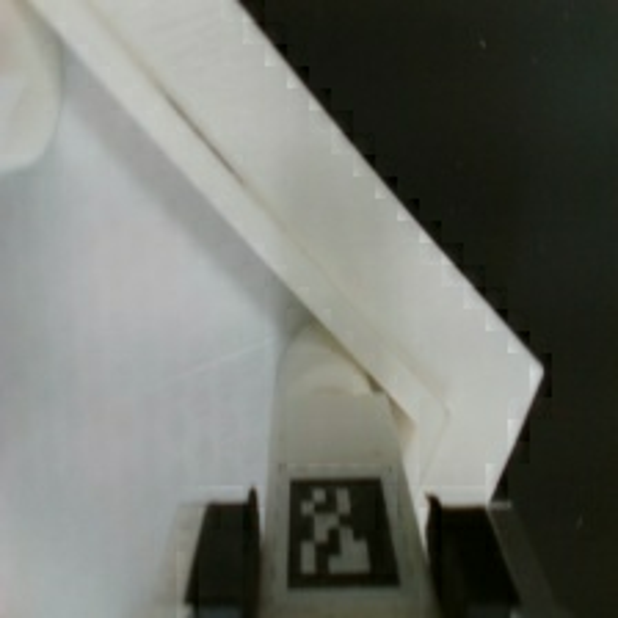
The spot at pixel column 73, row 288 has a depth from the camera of 14.4cm.
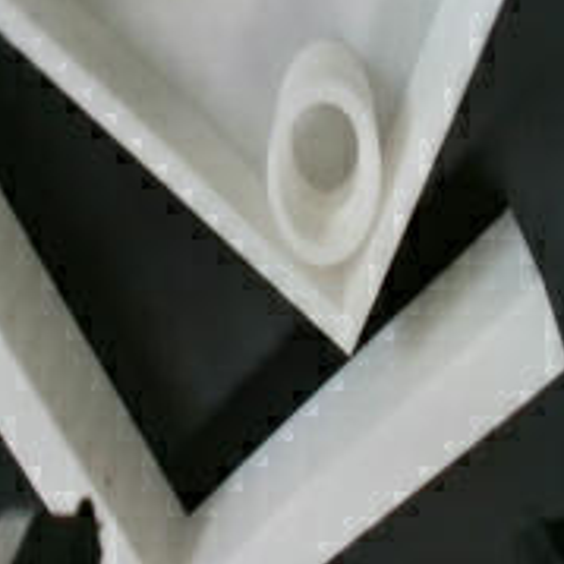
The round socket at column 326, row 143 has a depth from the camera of 17.1cm.
